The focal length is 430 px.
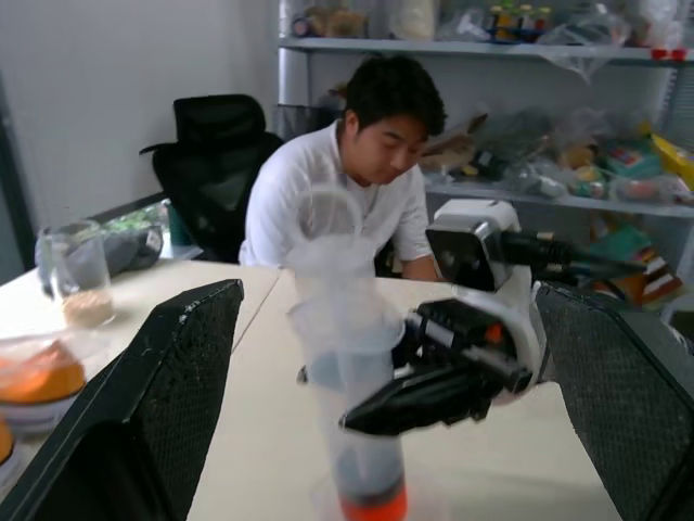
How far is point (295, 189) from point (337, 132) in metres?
0.149

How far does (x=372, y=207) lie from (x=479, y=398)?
78.7cm

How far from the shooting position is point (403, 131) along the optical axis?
2.688 ft

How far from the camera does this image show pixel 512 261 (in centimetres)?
23.6

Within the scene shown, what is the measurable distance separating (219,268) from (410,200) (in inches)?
20.82

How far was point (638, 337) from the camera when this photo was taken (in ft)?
0.223

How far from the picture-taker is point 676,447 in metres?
0.061

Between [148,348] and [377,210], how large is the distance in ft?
3.060

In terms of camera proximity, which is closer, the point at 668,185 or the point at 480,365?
the point at 480,365

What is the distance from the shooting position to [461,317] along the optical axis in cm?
23.0

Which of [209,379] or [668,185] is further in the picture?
[668,185]

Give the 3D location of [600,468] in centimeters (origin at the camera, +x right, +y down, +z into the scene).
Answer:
(4.5, 3.7, 7.6)

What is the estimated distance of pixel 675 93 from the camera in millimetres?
1517

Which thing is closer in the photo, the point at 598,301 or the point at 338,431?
the point at 598,301

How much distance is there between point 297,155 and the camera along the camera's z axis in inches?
35.09

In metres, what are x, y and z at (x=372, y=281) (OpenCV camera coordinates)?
(0.012, 0.010, 0.222)

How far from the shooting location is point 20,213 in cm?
86.9

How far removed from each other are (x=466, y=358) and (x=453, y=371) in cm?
1.1

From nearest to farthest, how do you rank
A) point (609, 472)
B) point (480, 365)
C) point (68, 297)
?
1. point (609, 472)
2. point (480, 365)
3. point (68, 297)

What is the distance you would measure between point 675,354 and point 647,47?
61.45 inches

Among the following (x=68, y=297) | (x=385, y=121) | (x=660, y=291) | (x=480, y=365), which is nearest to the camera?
(x=480, y=365)

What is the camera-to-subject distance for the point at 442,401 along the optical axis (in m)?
0.203

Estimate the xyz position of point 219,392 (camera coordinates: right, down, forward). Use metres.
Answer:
(-0.025, 0.026, 0.084)
